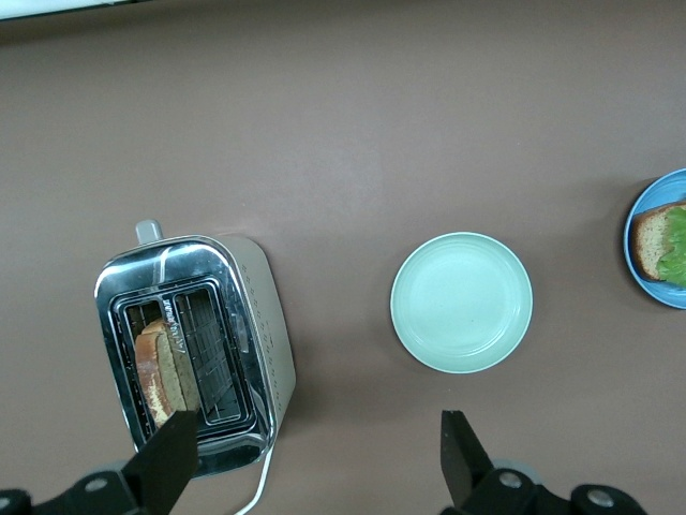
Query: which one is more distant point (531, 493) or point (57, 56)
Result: point (57, 56)
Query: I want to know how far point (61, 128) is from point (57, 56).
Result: approx. 0.099m
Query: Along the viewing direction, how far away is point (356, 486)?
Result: approx. 0.616m
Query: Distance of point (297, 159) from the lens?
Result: approx. 0.587m
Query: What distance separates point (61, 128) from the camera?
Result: approx. 0.586m
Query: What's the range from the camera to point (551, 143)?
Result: approx. 0.584m
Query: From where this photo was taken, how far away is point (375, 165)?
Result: approx. 0.587m
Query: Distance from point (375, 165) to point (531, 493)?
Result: approx. 0.524m
